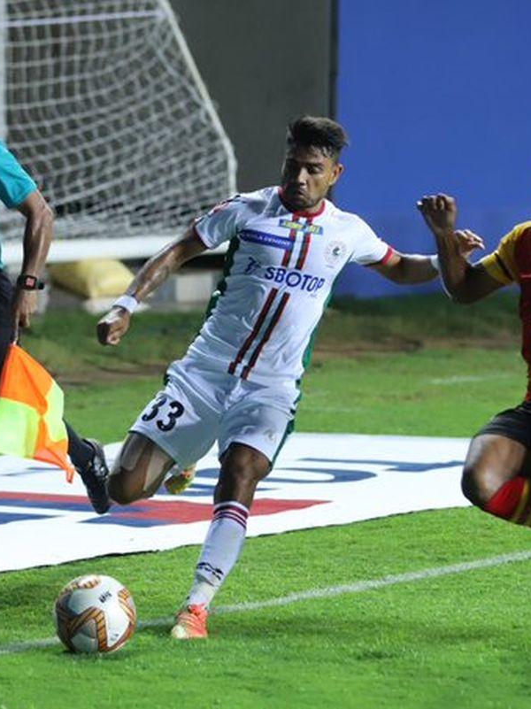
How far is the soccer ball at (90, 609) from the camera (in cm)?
1349.2
